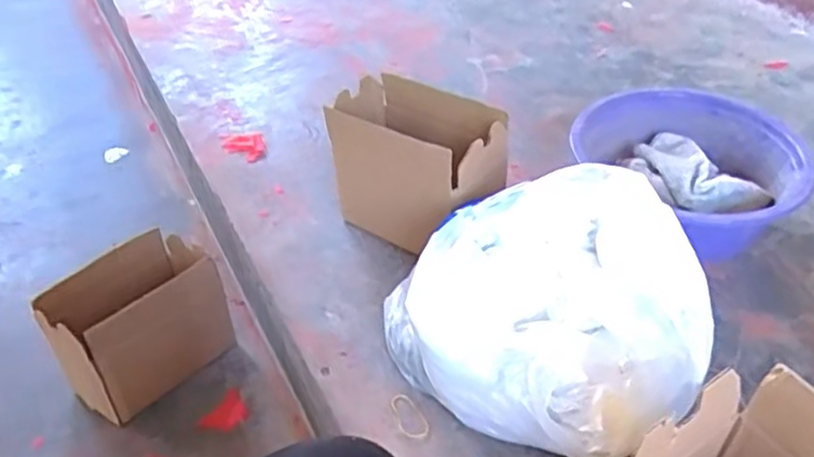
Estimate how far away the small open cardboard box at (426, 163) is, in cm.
86.3
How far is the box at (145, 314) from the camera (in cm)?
93.6
